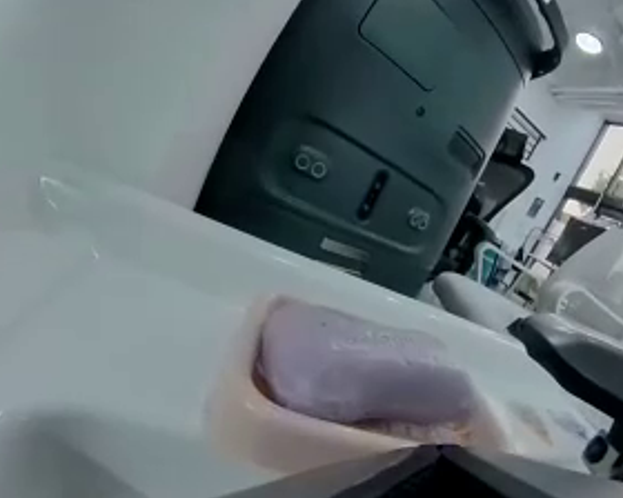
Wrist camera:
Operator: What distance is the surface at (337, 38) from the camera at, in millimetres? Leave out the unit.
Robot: 436
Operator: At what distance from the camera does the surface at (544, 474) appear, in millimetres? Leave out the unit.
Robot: 63
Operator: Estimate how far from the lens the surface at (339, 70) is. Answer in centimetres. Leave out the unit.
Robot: 45.4
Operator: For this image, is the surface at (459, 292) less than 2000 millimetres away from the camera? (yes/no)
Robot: Yes.
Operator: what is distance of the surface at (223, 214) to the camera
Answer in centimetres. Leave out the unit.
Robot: 49.3
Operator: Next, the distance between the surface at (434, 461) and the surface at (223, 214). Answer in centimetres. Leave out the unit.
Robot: 45.2
